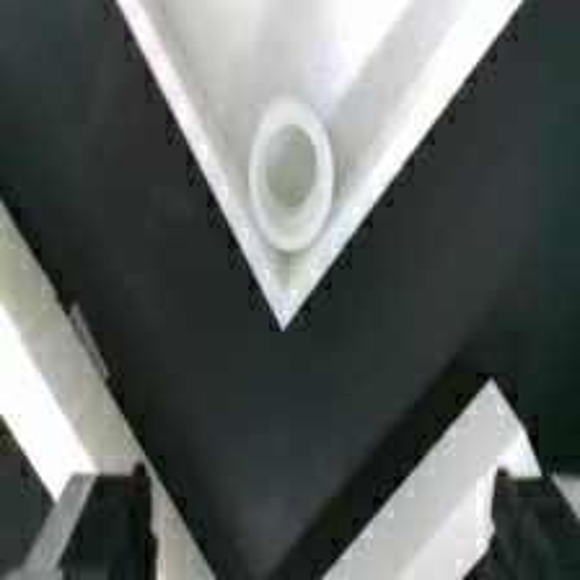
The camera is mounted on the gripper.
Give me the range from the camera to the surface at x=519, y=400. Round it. 21 cm
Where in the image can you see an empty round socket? x=291, y=177
